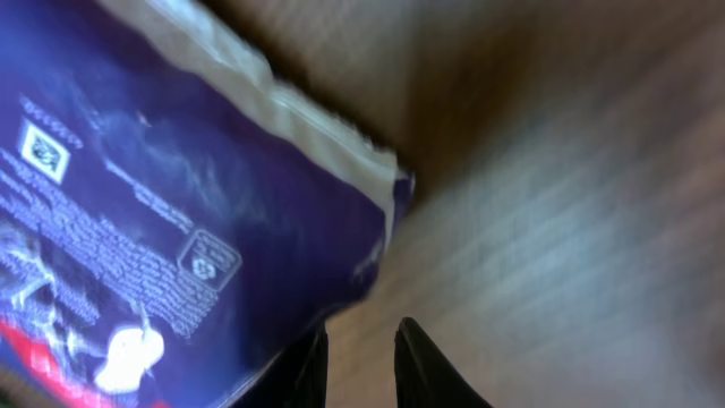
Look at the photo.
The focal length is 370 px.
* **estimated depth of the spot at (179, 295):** 88 millimeters
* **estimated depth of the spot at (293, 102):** 100 millimeters
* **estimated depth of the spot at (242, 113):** 90 millimeters
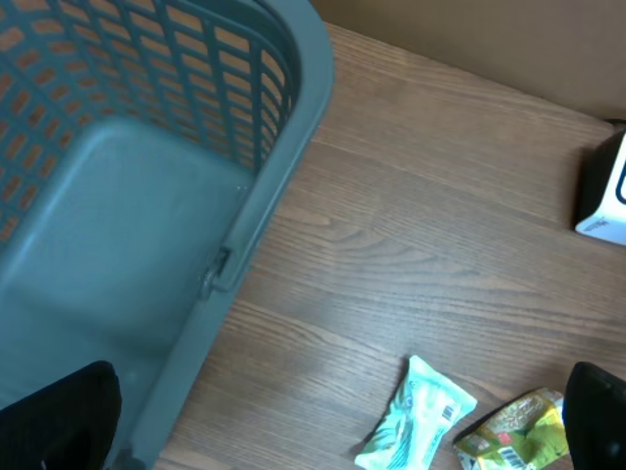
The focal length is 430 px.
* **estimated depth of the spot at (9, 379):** 448 millimeters
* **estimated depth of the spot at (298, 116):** 223 millimeters
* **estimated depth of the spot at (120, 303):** 467 millimeters
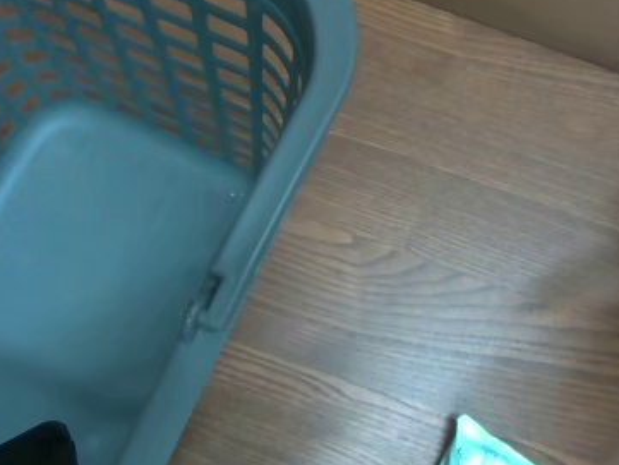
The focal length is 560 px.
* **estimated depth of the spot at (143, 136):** 510 millimeters
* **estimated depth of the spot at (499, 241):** 498 millimeters
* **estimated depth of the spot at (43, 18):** 399 millimeters
